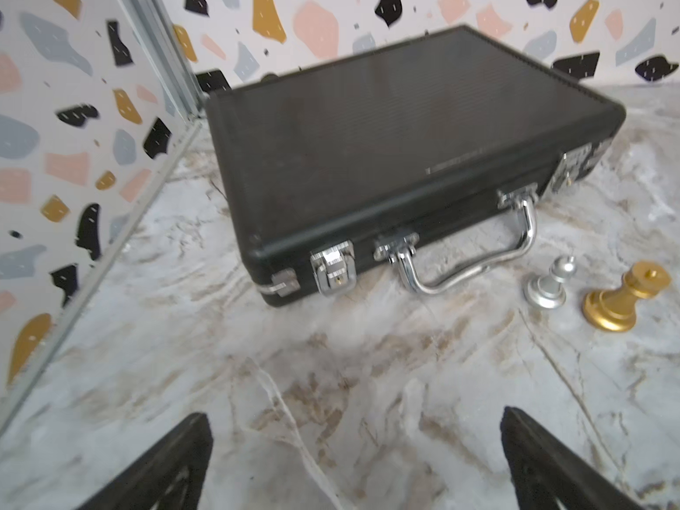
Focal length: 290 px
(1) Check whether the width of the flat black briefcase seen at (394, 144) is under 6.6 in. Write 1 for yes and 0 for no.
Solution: 0
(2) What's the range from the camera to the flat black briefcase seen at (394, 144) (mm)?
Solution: 211 mm.
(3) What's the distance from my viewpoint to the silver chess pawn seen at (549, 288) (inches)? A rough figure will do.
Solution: 8 in.
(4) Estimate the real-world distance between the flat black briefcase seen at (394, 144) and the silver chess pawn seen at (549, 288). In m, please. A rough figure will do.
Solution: 0.14 m.
